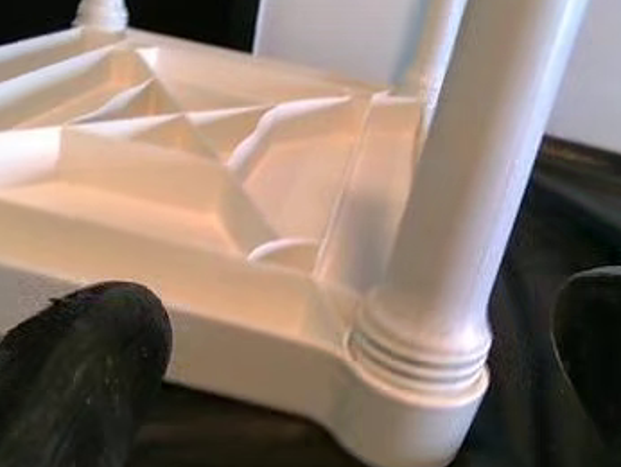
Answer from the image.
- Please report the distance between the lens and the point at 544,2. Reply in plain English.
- Approximately 20.3 cm.
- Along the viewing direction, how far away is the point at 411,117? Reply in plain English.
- I'd say 69.0 cm.
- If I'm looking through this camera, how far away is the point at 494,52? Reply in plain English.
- Its depth is about 21.3 cm.
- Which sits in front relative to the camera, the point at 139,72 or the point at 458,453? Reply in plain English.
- The point at 458,453, I think.
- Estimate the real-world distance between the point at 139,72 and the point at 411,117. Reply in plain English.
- Around 25.5 cm.
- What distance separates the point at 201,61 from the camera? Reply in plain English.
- Roughly 70.2 cm.
